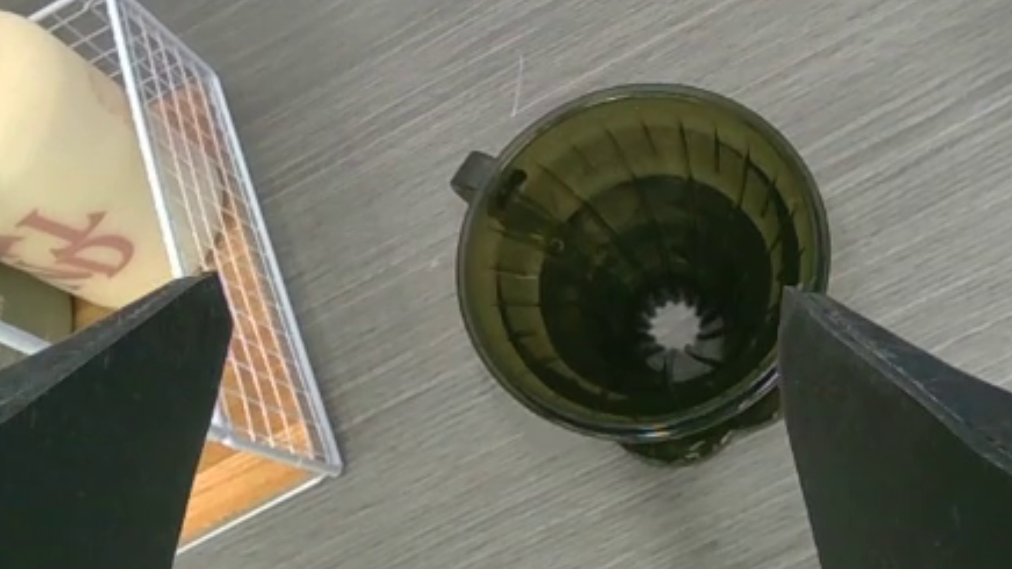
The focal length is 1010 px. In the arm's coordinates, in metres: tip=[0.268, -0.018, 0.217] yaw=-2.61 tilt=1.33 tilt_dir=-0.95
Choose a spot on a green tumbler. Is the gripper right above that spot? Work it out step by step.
Green tumbler: pixel (648, 226)
Spot straight below the gripper: (707, 502)
Gap right in the image ≈ -0.007 m
Gap up in the image ≈ 0.084 m
Image right, in the arm's axes = (cos(yaw), sin(yaw)) = (cos(-2.61), sin(-2.61)) = (-0.862, -0.507)
Image up, in the arm's axes = (-sin(yaw), cos(yaw)) = (0.507, -0.862)
Move = gap right * image right + gap up * image up = -0.007 * (-0.862, -0.507) + 0.084 * (0.507, -0.862) = (0.049, -0.069) m
Target = tip + move = (0.268, -0.018) + (0.049, -0.069) = (0.317, -0.087) m
Length of the move = sqrt(0.049^2 + (-0.069)^2) = 0.085 m
Lined up (within 0.02 m)? 0.085 >= 0.02, so no
